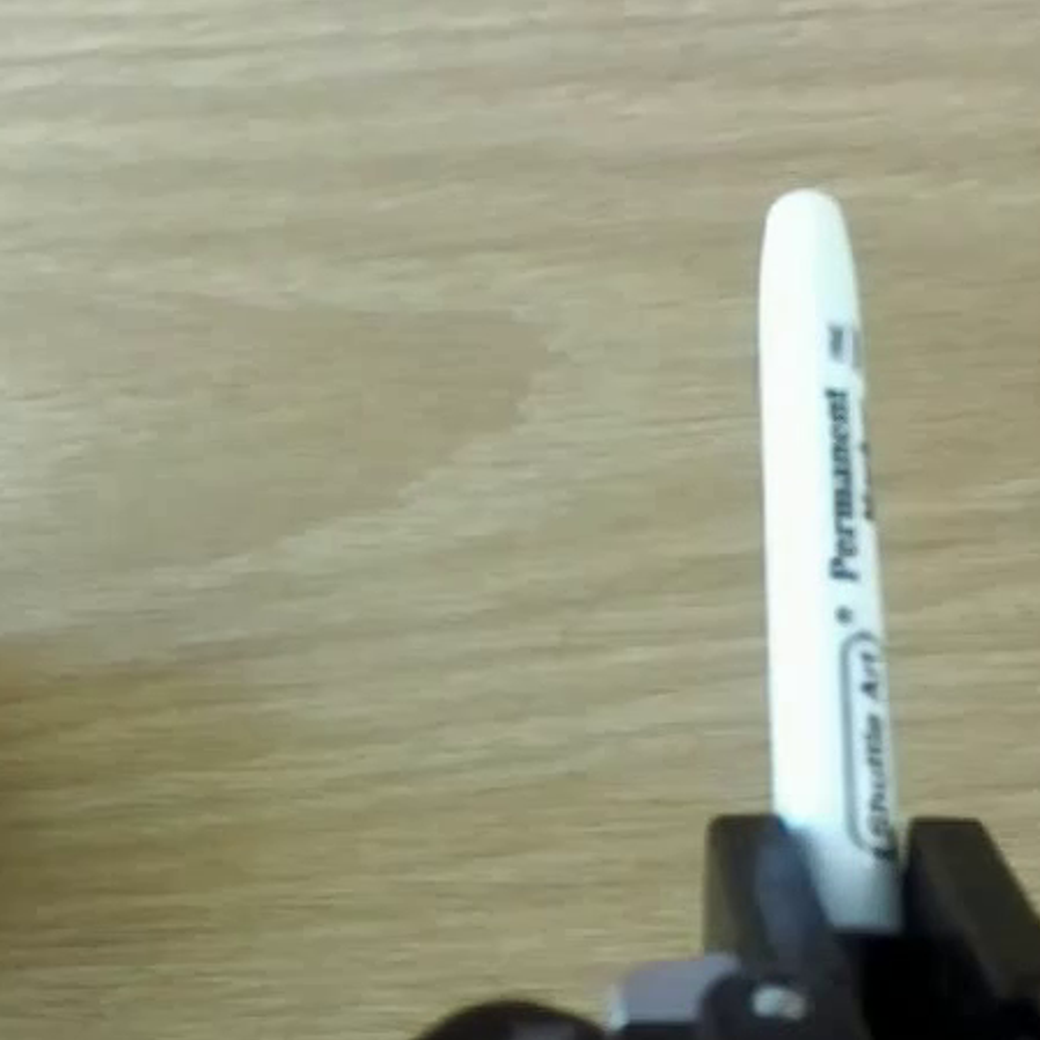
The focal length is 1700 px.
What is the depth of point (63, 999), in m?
0.255
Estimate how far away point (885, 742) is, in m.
0.169
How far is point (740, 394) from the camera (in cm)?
23.5
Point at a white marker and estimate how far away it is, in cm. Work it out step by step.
Pixel: (825, 510)
Opposite edges: (766, 565), (879, 557)
Size in the image = √((879 − 766)² + (565 − 557)²) = 113 px
Actual size ≈ 1.2 cm
Depth = focal length × actual size ÷ size in the image = 1700 × 1.2 ÷ 113 = 18.1 cm
